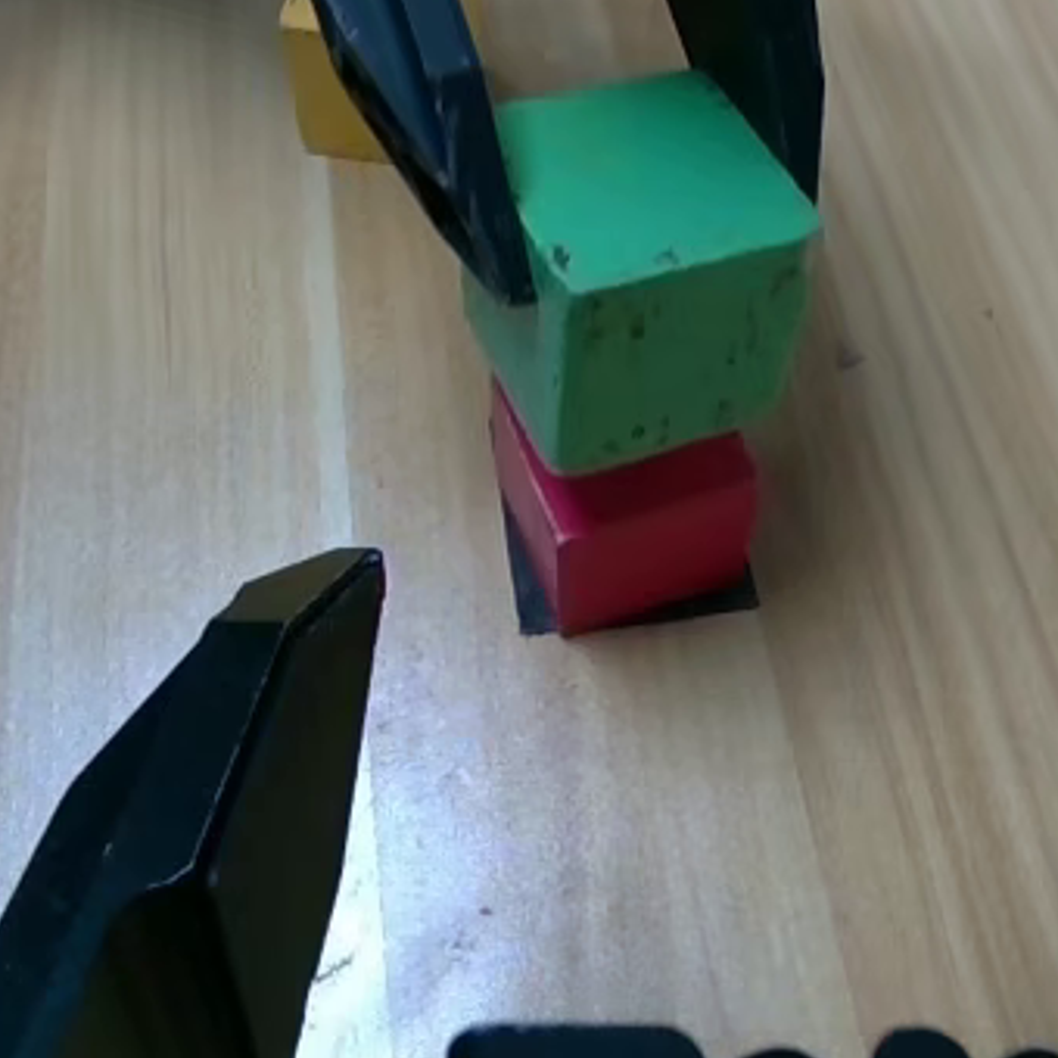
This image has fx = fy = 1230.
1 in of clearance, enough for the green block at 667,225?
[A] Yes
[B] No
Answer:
B
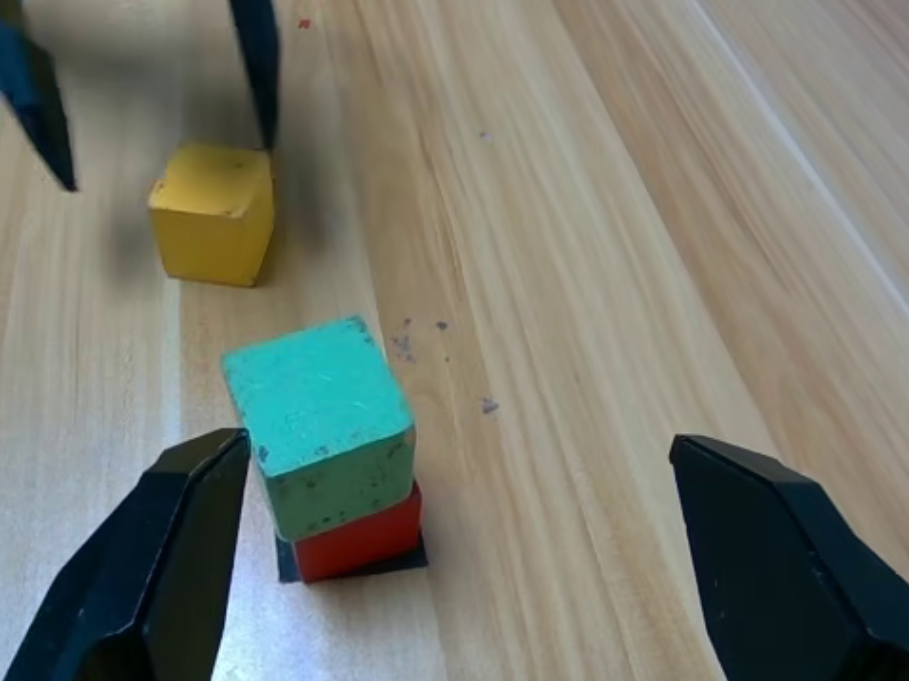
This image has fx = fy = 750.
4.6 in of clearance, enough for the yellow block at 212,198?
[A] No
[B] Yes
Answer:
B
